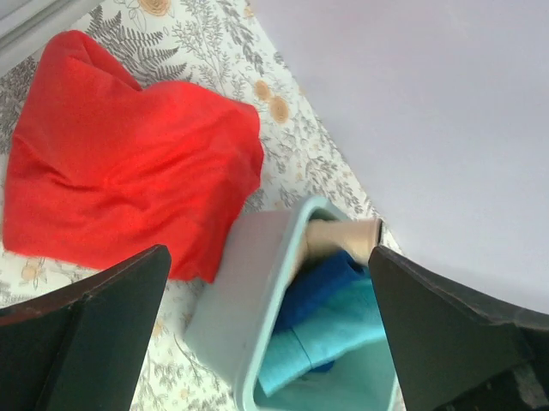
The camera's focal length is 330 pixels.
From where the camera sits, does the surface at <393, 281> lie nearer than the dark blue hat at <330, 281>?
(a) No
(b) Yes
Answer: b
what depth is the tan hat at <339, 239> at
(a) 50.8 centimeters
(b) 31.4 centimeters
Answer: b
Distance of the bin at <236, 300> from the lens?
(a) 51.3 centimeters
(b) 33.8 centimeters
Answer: b
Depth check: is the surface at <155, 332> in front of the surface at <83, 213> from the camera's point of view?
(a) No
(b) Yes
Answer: a
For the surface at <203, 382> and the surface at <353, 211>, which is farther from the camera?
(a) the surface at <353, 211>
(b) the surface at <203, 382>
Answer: a
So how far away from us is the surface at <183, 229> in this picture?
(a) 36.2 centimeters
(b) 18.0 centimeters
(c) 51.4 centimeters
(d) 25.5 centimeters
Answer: a
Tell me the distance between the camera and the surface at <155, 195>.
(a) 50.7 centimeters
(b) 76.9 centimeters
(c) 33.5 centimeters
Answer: c
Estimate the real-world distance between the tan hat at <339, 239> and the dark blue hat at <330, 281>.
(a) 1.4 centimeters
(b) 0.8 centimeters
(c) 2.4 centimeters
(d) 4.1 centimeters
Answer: d
